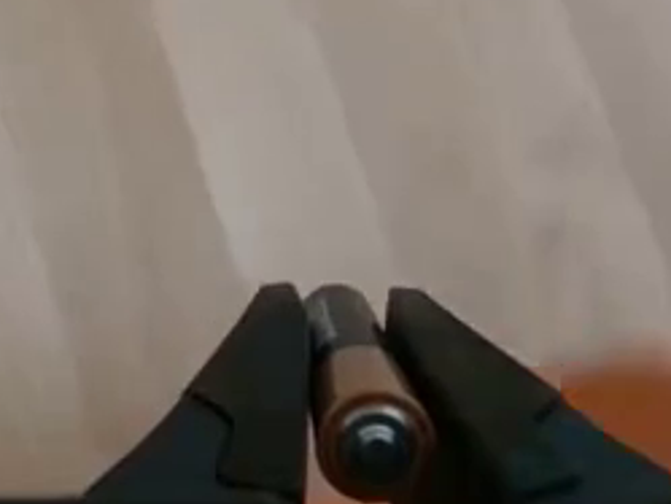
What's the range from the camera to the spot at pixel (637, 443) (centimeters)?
20.3 cm

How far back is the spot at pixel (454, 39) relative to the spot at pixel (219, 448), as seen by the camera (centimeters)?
20.8 cm

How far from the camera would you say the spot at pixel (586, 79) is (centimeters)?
29.3 cm

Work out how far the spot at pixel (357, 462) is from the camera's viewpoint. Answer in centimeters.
7.8 cm

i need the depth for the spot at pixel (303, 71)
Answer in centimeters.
25.1 cm

